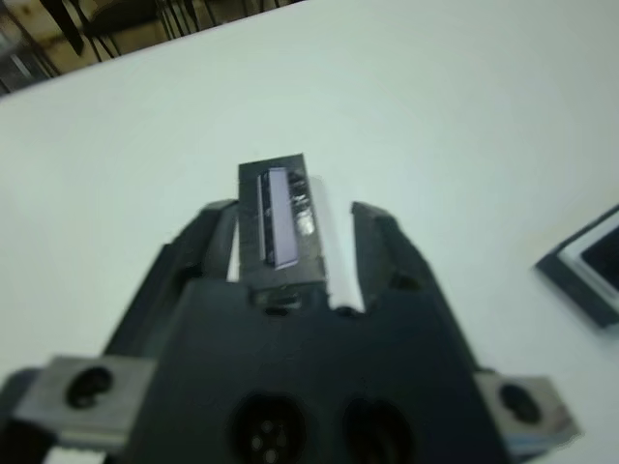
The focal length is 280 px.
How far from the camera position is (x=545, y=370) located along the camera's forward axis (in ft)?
0.499

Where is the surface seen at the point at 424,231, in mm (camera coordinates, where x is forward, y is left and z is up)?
(212, -96, 2)

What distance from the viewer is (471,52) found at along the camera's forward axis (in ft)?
1.154

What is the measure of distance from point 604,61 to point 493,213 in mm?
295

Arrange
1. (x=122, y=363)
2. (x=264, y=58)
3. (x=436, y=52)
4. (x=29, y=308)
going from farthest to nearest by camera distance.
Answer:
(x=264, y=58), (x=436, y=52), (x=29, y=308), (x=122, y=363)

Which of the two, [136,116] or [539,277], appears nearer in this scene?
[539,277]

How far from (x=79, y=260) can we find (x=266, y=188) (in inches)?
6.75

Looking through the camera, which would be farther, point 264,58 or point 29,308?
point 264,58

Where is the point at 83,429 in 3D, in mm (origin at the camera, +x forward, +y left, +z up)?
(43, 33, -30)

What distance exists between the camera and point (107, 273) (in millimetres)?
228

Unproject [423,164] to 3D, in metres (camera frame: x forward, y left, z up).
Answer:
(0.252, -0.113, 0.061)

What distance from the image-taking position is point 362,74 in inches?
13.98

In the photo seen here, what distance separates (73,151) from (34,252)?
156 millimetres

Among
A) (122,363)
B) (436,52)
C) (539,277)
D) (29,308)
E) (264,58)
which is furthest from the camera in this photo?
(264,58)

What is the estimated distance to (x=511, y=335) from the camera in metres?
0.164

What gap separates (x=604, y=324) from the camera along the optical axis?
0.151 meters

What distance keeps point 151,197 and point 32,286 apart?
118 mm

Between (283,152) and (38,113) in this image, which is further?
(38,113)

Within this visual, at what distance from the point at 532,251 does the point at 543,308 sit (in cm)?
4.1

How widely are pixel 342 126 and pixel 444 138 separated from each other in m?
0.099

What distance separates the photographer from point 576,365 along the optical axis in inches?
5.95

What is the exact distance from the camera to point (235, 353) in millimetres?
47

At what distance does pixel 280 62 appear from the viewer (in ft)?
1.345
